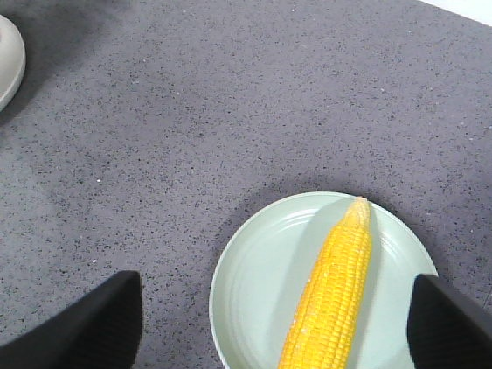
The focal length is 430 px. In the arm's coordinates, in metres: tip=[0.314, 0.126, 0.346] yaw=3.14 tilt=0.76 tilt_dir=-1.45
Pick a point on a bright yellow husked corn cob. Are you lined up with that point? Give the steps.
Bright yellow husked corn cob: pixel (315, 351)
Where the gripper would land, going straight down: (306, 346)
Error right in the picture ≈ 0.007 m
Error up in the picture ≈ -0.004 m
Picture right, in the arm's axes = (cos(yaw), sin(yaw)) = (cos(3.14), sin(3.14)) = (-1.000, 0.002)
Picture up, in the arm's axes = (-sin(yaw), cos(yaw)) = (-0.002, -1.000)
Move = error right · picture right + error up · picture up = 0.007 · (-1.000, 0.002) + (-0.004) · (-0.002, -1.000) = (-0.007, 0.004) m
Target = tip + move = (0.314, 0.126) + (-0.007, 0.004) = (0.307, 0.130) m
Distance to move = √((-0.007)² + 0.004²) = 0.008 m
Lined up (within 0.02 m)? 0.008 < 0.02, so yes
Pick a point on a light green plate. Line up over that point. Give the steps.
Light green plate: pixel (266, 261)
Where the gripper would land, going straight down: (306, 346)
Error right in the picture ≈ -0.037 m
Error up in the picture ≈ 0.076 m
Picture right, in the arm's axes = (cos(yaw), sin(yaw)) = (cos(3.14), sin(3.14)) = (-1.000, 0.002)
Picture up, in the arm's axes = (-sin(yaw), cos(yaw)) = (-0.002, -1.000)
Move = error right · picture right + error up · picture up = -0.037 · (-1.000, 0.002) + 0.076 · (-0.002, -1.000) = (0.037, -0.076) m
Target = tip + move = (0.314, 0.126) + (0.037, -0.076) = (0.351, 0.050) m
Distance to move = √(0.037² + (-0.076)²) = 0.085 m
Lined up before the move (within 0.02 m)? 0.085 ≥ 0.02, so no
